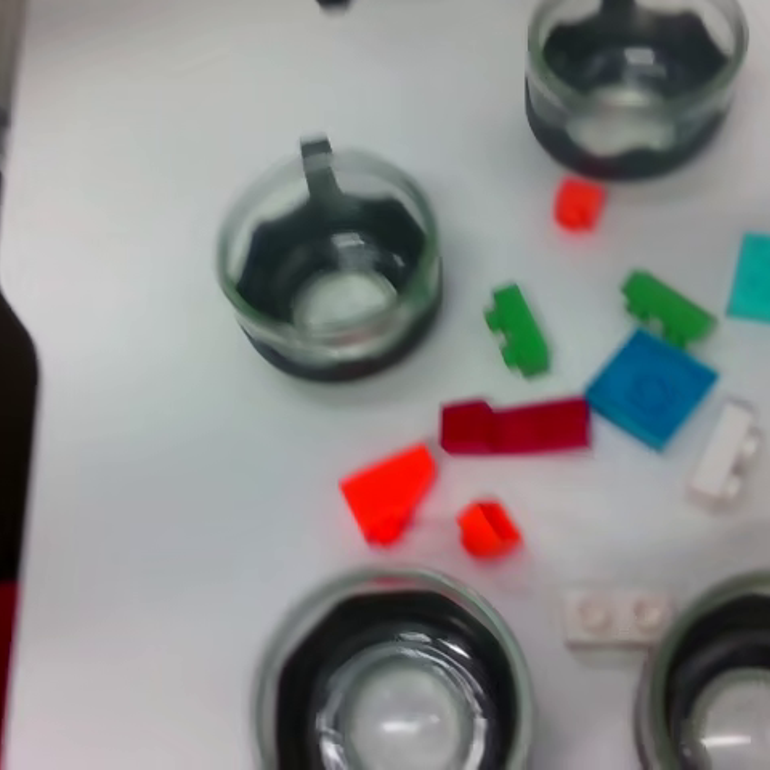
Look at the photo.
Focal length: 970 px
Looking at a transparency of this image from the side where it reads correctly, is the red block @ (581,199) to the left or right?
right

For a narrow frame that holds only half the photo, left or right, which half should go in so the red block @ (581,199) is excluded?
left

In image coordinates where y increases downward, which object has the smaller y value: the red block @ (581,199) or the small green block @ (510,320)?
the red block

